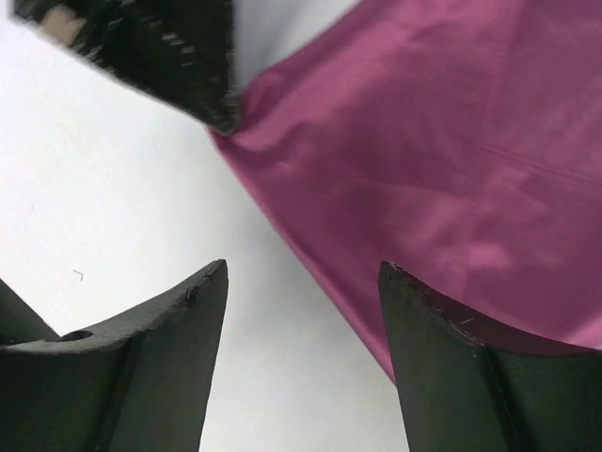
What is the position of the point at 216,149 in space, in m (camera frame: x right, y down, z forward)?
(-0.048, -0.042, 0.209)

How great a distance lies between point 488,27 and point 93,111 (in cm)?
22.9

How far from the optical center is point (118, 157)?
216 mm

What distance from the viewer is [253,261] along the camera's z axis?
21.5 cm

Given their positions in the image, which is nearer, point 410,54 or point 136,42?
point 136,42

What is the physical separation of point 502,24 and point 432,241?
0.125 meters

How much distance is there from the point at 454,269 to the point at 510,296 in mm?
36

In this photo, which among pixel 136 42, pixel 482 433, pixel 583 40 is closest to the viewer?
pixel 482 433

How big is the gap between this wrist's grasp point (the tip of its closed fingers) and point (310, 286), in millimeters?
69

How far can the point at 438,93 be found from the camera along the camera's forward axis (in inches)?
8.11

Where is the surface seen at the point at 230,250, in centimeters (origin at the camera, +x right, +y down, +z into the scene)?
(-4.1, 1.5, 21.5)

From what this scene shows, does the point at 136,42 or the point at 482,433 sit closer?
the point at 482,433

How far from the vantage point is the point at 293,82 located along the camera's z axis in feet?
0.684

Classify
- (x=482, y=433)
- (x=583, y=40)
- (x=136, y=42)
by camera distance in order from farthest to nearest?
1. (x=583, y=40)
2. (x=136, y=42)
3. (x=482, y=433)

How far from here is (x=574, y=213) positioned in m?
0.210

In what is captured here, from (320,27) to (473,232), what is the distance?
14.6cm

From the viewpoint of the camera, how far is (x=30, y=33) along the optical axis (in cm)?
21.5

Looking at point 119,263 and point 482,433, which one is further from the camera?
point 119,263

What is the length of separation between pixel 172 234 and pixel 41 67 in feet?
0.402

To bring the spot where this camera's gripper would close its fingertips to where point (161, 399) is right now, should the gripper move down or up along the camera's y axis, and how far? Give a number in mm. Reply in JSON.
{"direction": "down", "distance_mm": 23}

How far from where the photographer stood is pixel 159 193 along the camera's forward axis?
21.6 cm

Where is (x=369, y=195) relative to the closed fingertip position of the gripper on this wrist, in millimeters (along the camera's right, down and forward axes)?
(40, -33, 60)

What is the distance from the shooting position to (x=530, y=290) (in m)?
0.211

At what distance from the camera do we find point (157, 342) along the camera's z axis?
0.081m

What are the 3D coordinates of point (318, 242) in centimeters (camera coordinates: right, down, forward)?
(1.0, 1.0, 21.0)

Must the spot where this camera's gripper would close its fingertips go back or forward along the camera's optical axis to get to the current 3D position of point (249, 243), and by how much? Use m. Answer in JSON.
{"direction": "forward", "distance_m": 0.066}

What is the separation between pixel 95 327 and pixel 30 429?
36 millimetres
